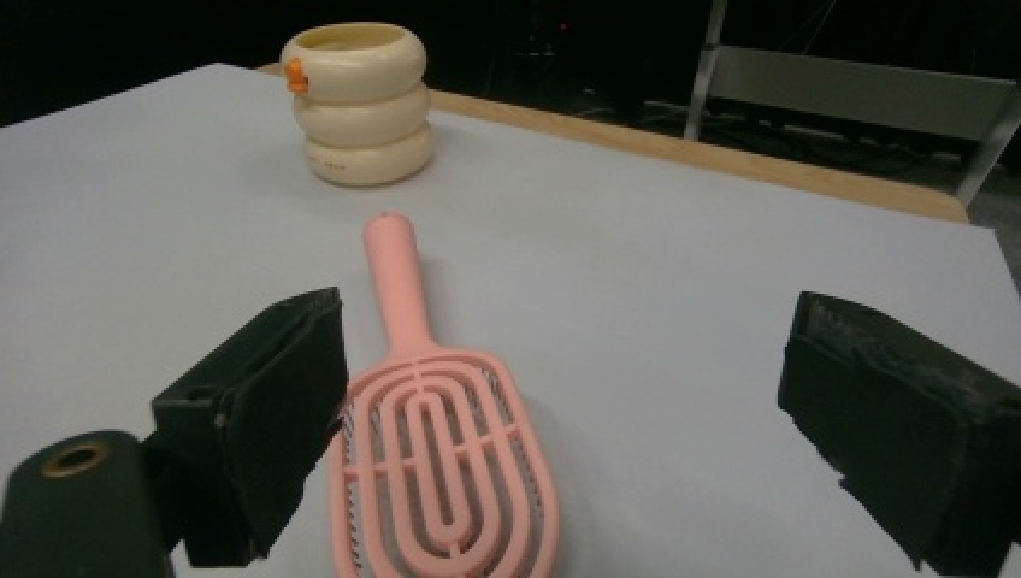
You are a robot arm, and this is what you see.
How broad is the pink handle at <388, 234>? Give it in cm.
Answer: 2.3 cm
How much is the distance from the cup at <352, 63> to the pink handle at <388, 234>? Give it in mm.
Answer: 136 mm
